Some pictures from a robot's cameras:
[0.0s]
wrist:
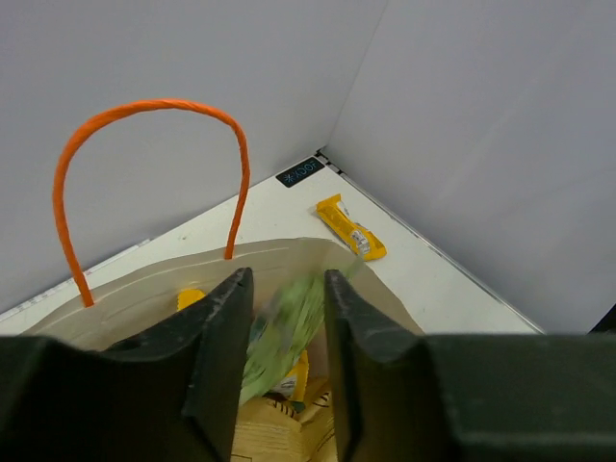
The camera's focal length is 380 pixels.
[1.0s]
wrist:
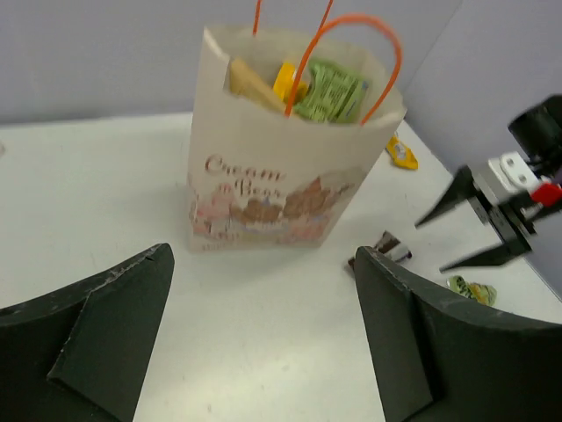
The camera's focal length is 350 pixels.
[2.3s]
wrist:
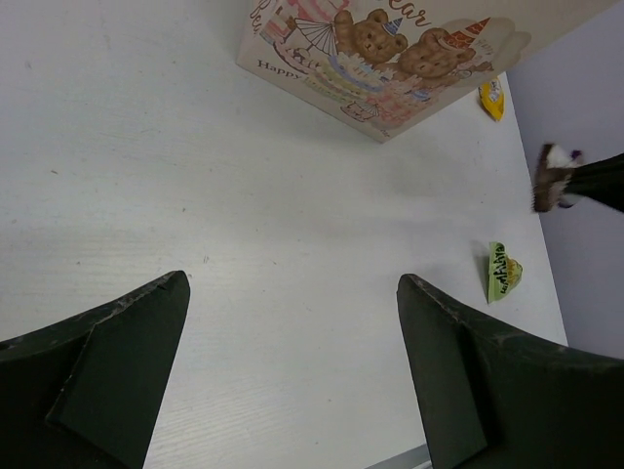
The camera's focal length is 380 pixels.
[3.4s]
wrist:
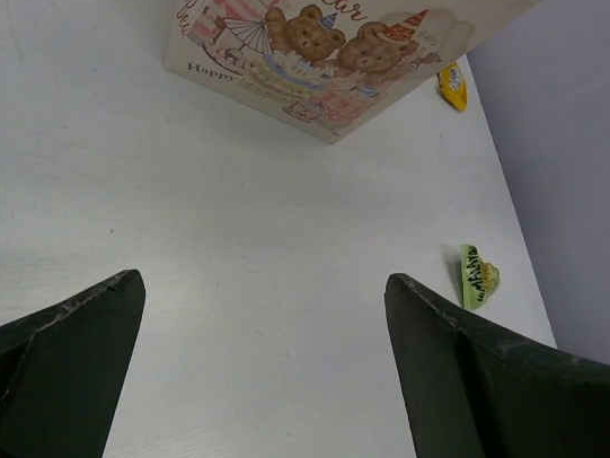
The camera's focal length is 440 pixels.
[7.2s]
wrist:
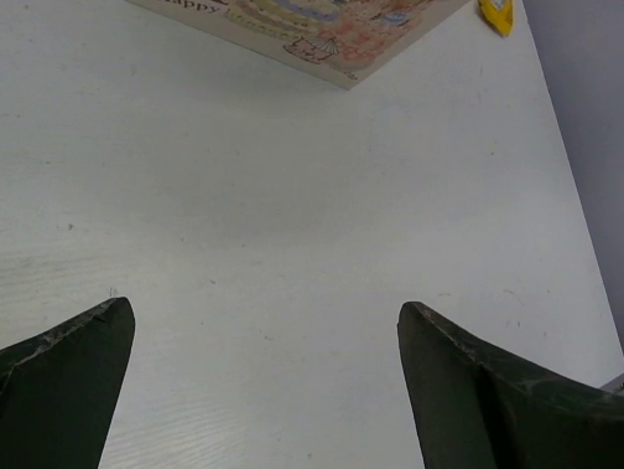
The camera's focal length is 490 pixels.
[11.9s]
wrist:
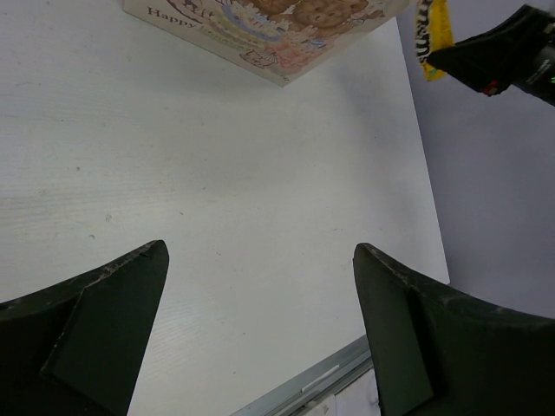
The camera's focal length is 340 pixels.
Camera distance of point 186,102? About 34.9 cm.
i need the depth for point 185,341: About 31.0 cm.
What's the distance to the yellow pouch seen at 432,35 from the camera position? About 43.9 cm.
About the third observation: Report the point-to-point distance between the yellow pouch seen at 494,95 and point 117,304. About 72.3 cm.
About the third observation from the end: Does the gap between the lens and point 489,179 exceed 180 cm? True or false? False.
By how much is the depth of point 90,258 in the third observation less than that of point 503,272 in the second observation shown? 36.5 cm.
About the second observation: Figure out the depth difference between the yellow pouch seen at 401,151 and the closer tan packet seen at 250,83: About 36.3 cm.
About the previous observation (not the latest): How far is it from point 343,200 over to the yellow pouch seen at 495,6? About 39.1 cm.
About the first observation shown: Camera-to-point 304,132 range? About 66.1 cm.
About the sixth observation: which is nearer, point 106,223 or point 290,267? Point 106,223.
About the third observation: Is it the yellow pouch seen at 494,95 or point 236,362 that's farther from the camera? The yellow pouch seen at 494,95.
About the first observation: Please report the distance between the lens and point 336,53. About 56.4 cm.
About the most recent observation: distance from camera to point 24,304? About 7.9 cm.
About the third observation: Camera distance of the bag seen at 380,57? About 34.0 cm.
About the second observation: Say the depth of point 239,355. About 43.1 cm.
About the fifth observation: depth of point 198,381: About 29.9 cm.
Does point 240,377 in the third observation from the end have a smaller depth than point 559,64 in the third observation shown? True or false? True.
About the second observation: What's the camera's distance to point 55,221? About 47.2 cm.
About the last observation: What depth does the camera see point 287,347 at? About 39.0 cm.
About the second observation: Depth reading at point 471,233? About 67.7 cm.
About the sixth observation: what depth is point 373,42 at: About 64.2 cm.
